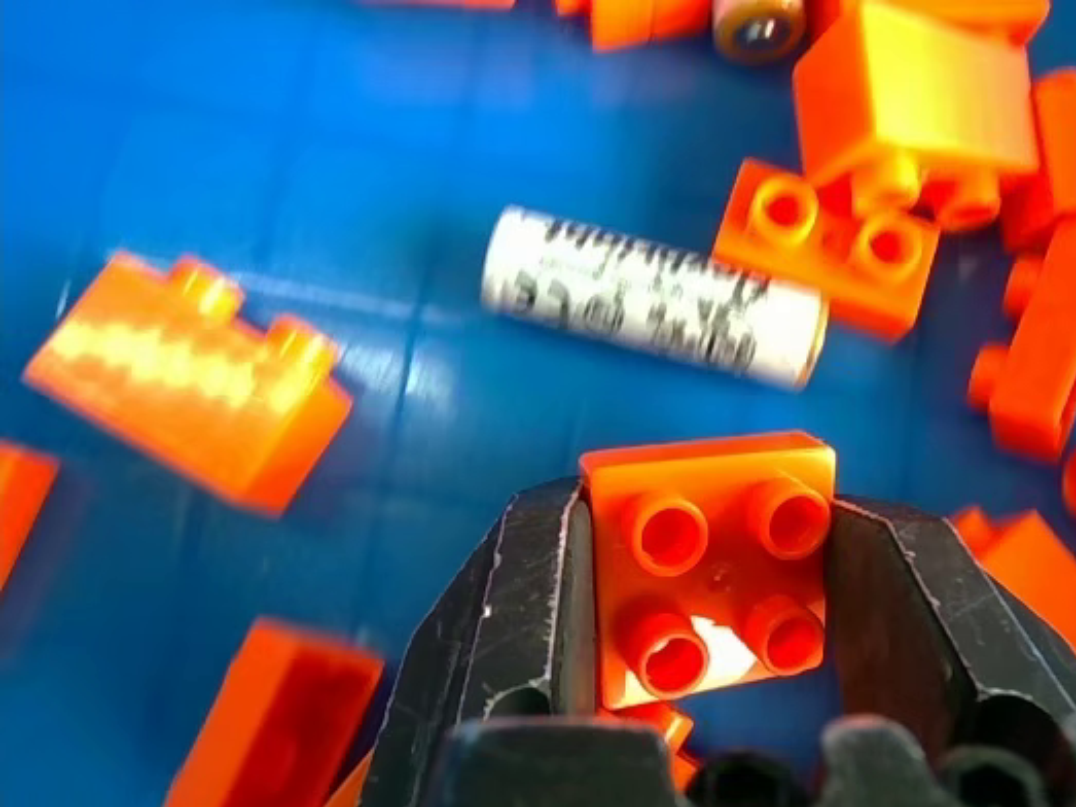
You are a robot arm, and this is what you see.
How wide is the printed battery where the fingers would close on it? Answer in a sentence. That'd be about 0.014 metres.
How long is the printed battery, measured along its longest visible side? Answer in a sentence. It comes to about 0.046 metres.
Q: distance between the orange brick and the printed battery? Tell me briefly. Roughly 0.035 metres in a straight line.
